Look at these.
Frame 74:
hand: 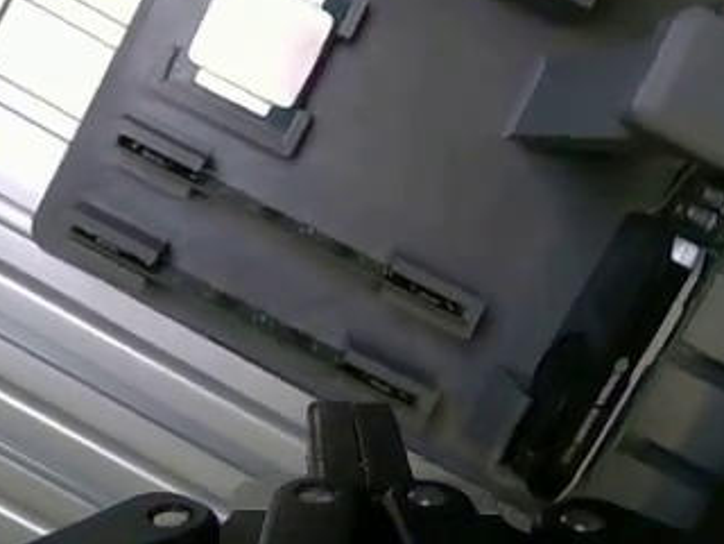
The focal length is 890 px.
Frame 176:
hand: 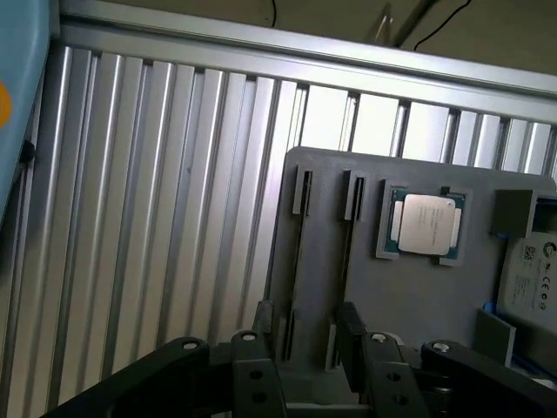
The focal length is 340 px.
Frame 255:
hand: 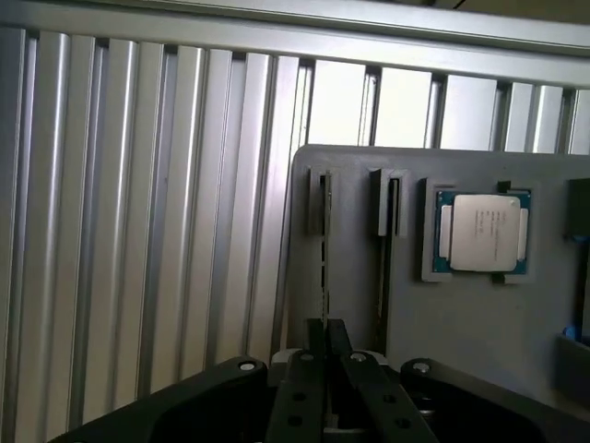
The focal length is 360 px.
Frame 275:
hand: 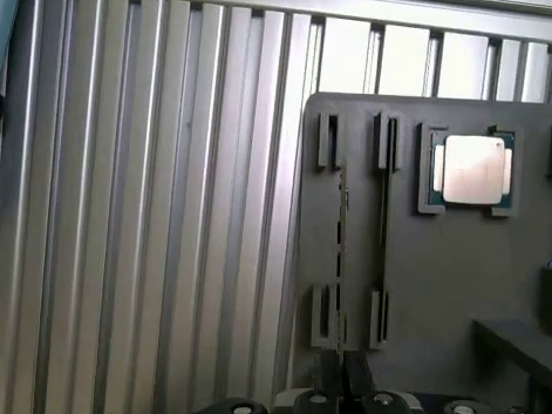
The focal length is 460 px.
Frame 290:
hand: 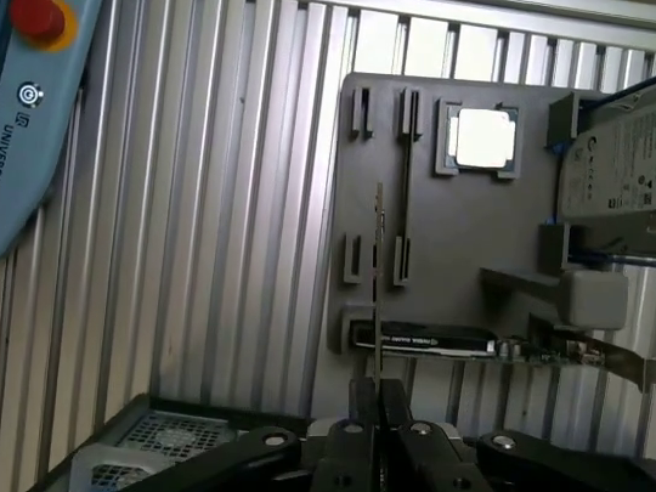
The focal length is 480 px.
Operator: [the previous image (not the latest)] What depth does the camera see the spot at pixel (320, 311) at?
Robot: approx. 290 mm
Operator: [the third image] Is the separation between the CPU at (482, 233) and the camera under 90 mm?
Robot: no
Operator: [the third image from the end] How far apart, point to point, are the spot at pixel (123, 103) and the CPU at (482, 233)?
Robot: approx. 217 mm
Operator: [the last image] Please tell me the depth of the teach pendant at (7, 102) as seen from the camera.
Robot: approx. 322 mm
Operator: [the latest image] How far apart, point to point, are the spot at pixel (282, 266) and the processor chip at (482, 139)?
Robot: approx. 179 mm
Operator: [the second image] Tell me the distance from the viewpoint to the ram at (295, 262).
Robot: approx. 263 mm
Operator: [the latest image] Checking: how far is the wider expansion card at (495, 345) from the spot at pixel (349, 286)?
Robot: approx. 117 mm
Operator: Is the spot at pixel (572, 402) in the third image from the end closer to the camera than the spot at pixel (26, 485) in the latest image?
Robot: yes
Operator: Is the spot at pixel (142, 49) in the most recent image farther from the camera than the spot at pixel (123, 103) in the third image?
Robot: yes
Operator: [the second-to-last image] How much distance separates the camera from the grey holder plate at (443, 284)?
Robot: approx. 293 mm
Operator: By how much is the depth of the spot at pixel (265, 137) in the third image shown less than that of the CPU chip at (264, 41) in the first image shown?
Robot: 91 mm
